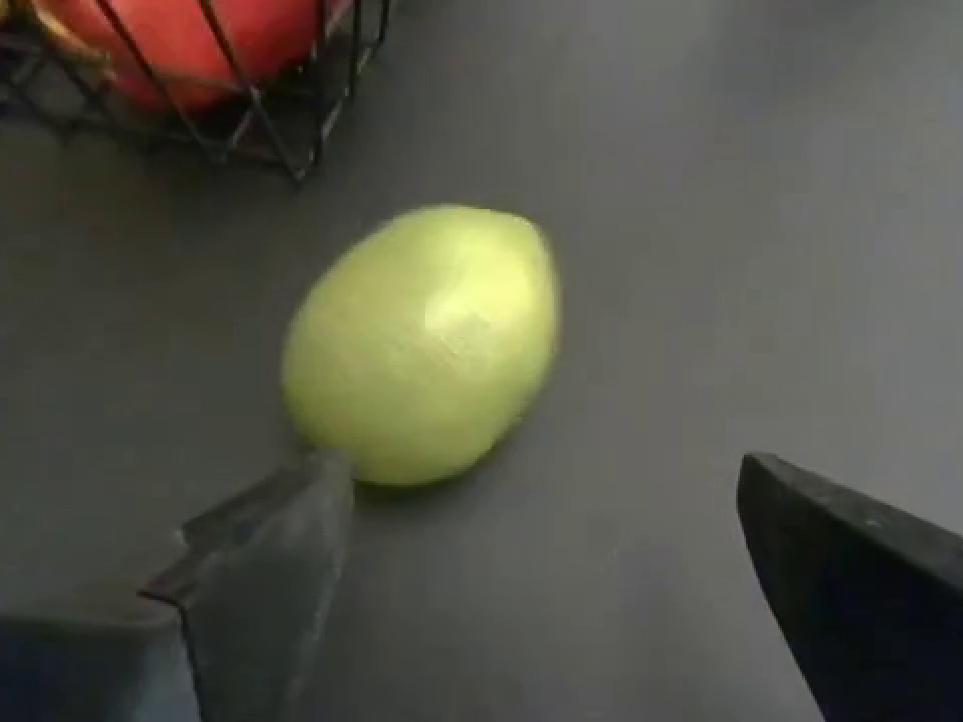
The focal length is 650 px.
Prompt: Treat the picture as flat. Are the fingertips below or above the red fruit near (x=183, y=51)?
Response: below

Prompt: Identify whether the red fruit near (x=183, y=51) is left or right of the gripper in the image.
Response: left

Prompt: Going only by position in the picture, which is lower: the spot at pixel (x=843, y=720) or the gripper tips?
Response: the spot at pixel (x=843, y=720)

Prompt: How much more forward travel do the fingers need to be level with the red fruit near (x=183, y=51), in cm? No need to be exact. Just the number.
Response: 8

